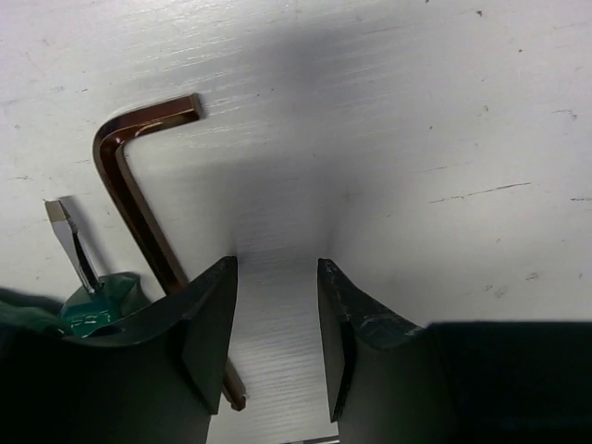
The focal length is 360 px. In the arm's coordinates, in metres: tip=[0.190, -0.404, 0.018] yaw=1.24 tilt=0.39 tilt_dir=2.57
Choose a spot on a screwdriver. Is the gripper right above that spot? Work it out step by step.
Screwdriver: at (97, 301)
Spot straight below the gripper: (275, 262)
Error right in the image ~ -0.068 m
Error up in the image ~ -0.002 m
Image right, in the arm's axes = (cos(yaw), sin(yaw)) = (cos(1.24), sin(1.24)) = (0.325, 0.946)
Image up, in the arm's axes = (-sin(yaw), cos(yaw)) = (-0.946, 0.325)
Move = error right * image right + error up * image up = -0.068 * (0.325, 0.946) + (-0.002) * (-0.946, 0.325) = (-0.020, -0.065) m
New position = tip + move = (0.190, -0.404) + (-0.020, -0.065) = (0.170, -0.469) m
Length of the move = sqrt((-0.020)**2 + (-0.065)**2) = 0.068 m
Lined up (within 0.02 m)? 0.068 >= 0.02, so no
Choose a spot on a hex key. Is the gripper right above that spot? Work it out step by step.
Hex key: at (138, 203)
Spot straight below the gripper: (275, 262)
Error right in the image ~ -0.049 m
Error up in the image ~ 0.032 m
Image right, in the arm's axes = (cos(yaw), sin(yaw)) = (cos(1.24), sin(1.24)) = (0.325, 0.946)
Image up, in the arm's axes = (-sin(yaw), cos(yaw)) = (-0.946, 0.325)
Move = error right * image right + error up * image up = -0.049 * (0.325, 0.946) + 0.032 * (-0.946, 0.325) = (-0.046, -0.036) m
New position = tip + move = (0.190, -0.404) + (-0.046, -0.036) = (0.144, -0.440) m
Length of the move = sqrt((-0.046)**2 + (-0.036)**2) = 0.058 m
Lined up (within 0.02 m)? 0.058 >= 0.02, so no
